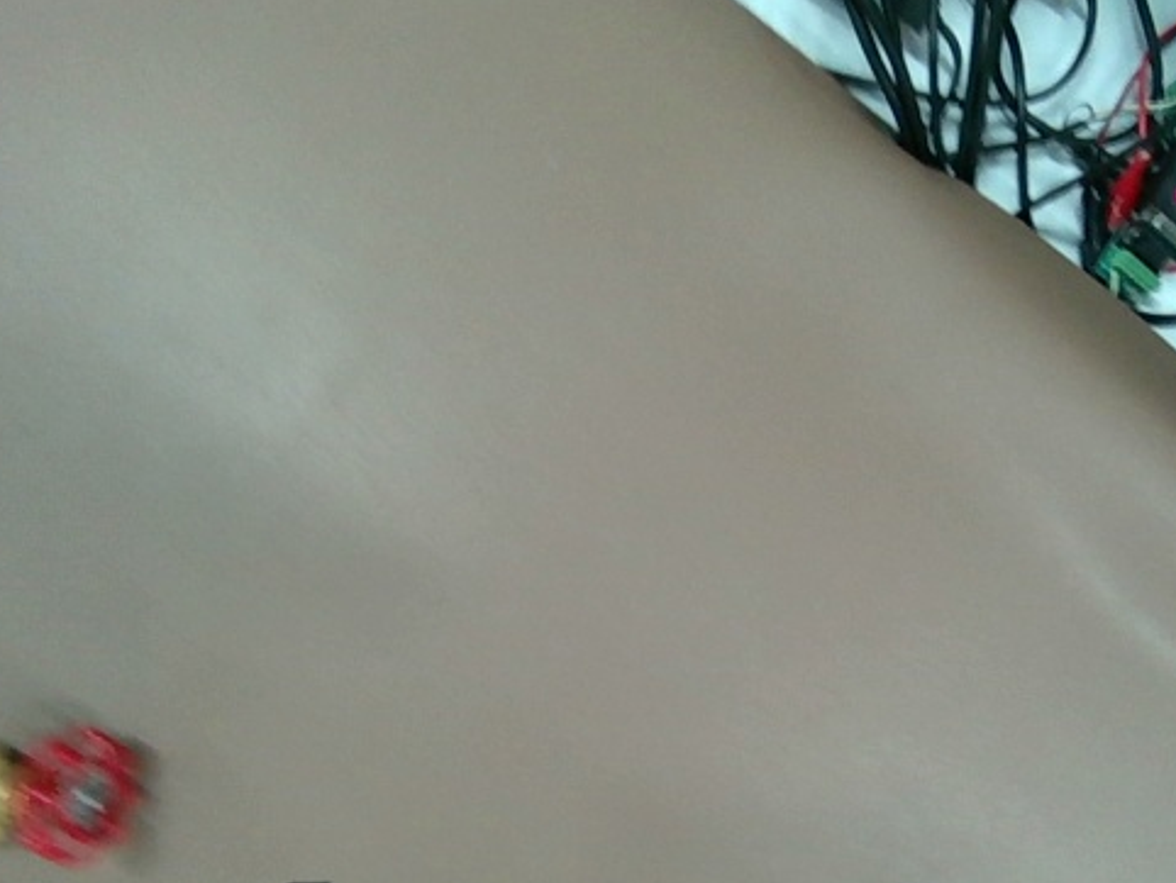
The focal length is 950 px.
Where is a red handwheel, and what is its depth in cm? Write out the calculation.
Location: (76, 784)
Opposite edges: (53, 859), (97, 727)
Span in pixels = √((97 - 53)² + (859 - 727)²) = 139 px
Real span ≈ 5.0 cm
Distance from the camera = focal length · real span / span in pixels = 950 · 5.0 / 139 = 34.2 cm
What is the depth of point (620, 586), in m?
0.412
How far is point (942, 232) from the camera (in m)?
0.431
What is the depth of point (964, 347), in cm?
43.0
